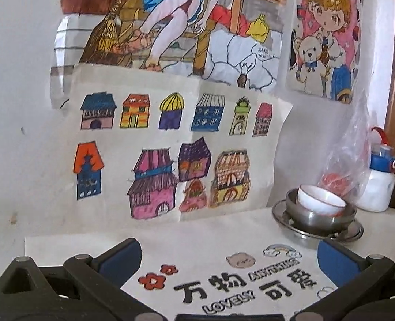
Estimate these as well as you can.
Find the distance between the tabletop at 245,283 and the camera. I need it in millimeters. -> 302 millimeters
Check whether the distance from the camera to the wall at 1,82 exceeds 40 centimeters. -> no
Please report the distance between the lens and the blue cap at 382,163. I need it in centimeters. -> 51.2 centimeters
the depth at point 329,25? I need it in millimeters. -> 499 millimeters
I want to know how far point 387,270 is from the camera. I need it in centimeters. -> 7.1 centimeters
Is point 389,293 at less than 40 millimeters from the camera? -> no
